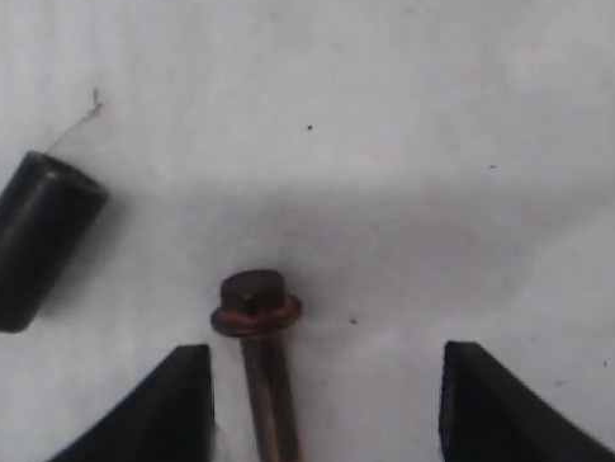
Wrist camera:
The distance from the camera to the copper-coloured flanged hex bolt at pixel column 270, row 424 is 0.142 meters.
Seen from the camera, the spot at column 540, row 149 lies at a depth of 0.150 meters.
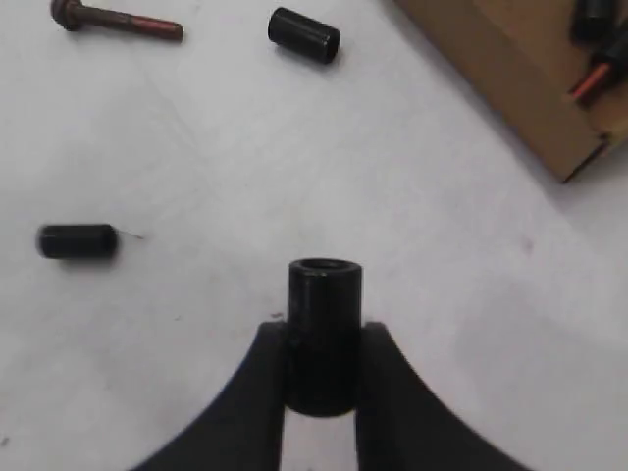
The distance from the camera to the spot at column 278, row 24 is 0.270 meters.
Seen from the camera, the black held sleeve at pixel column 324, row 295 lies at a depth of 0.106 meters.
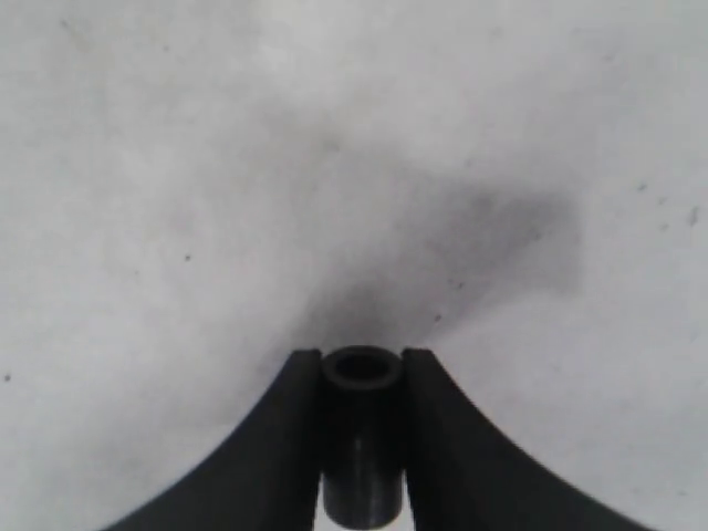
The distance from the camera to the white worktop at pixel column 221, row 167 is 0.128 meters.
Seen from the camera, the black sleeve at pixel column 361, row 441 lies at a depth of 0.101 meters.
